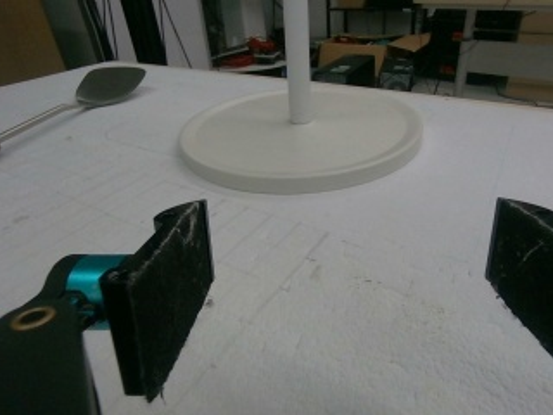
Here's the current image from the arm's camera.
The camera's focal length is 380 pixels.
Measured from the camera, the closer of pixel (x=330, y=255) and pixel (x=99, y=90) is pixel (x=330, y=255).
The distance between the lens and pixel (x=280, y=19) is 3442 mm.
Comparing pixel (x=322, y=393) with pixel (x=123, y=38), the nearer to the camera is pixel (x=322, y=393).
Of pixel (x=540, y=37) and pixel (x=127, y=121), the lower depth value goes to pixel (x=127, y=121).
